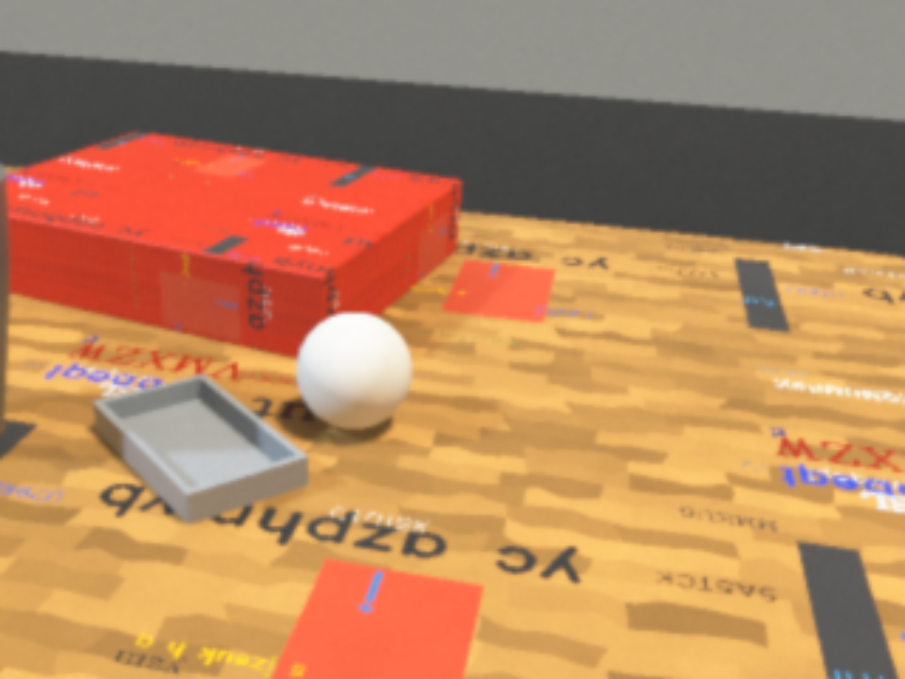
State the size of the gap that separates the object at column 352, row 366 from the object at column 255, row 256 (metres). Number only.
0.028

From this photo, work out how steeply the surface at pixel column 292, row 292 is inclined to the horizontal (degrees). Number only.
90

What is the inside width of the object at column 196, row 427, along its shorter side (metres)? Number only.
0.037

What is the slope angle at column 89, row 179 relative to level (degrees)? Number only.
0

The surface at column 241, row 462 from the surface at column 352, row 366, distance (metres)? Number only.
0.048

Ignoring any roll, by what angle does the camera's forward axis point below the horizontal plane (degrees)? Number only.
23

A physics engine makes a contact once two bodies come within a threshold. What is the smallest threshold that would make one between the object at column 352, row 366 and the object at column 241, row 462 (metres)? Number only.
0.018

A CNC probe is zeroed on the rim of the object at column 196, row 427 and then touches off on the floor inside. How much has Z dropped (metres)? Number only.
0.008

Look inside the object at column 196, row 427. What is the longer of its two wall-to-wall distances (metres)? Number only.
0.065

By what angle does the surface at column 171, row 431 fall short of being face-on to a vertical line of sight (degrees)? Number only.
0

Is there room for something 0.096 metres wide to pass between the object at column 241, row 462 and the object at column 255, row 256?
nope

